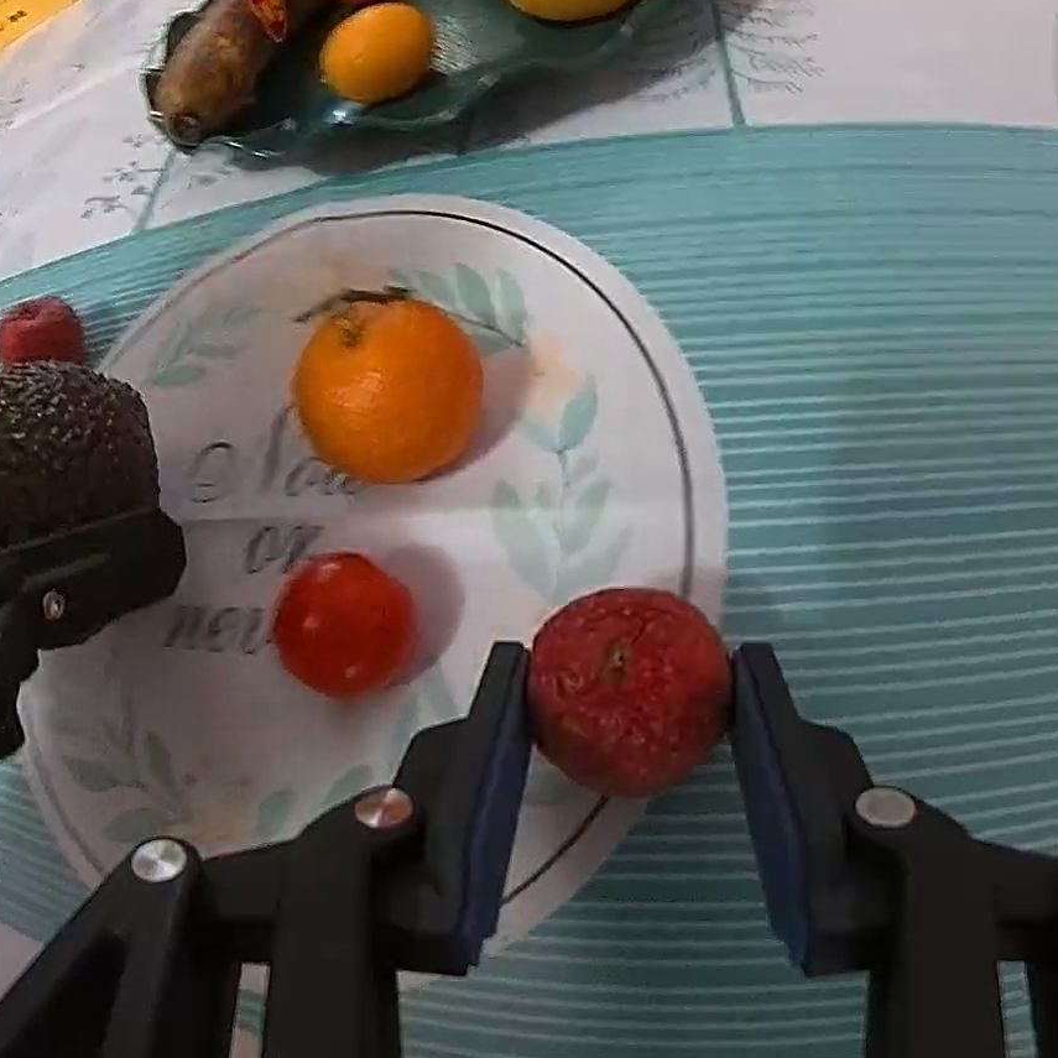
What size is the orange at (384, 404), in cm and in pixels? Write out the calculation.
True size ~ 3.7 cm
Edge pixels: (379, 483), (393, 297)
Apparent size = sqrt((393 - 379)**2 + (483 - 297)**2) = 187 px
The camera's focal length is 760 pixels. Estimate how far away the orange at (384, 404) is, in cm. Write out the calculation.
Distance from the camera = focal length * true size / apparent size = 760 * 3.7 / 187 = 15.0 cm
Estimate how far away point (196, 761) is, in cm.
14.0
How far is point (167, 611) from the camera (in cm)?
15.6
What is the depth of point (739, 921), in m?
0.117
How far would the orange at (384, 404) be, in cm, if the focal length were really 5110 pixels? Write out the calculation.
Distance from the camera = focal length * true size / apparent size = 5110 * 3.7 / 187 = 101.1 cm
